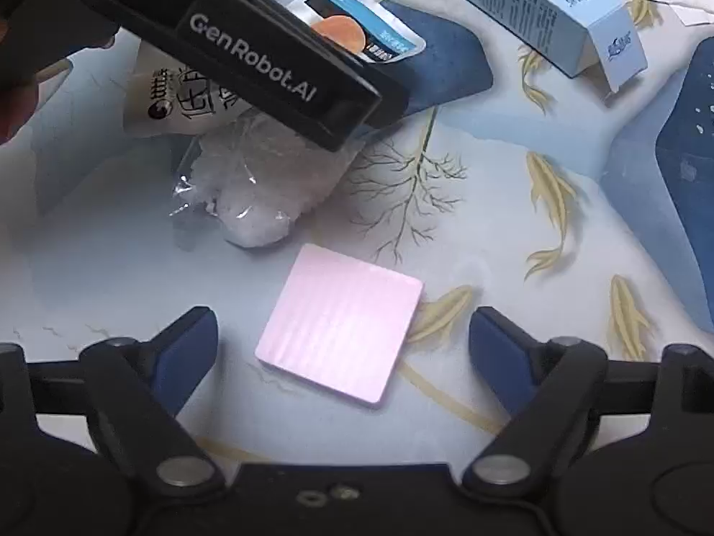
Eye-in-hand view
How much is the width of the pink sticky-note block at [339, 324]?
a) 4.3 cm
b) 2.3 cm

a)

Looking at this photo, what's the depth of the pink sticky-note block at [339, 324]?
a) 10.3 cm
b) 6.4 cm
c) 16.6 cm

c)

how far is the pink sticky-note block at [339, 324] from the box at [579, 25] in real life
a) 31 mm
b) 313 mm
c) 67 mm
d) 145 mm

d)

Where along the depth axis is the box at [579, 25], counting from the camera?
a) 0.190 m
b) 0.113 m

a)

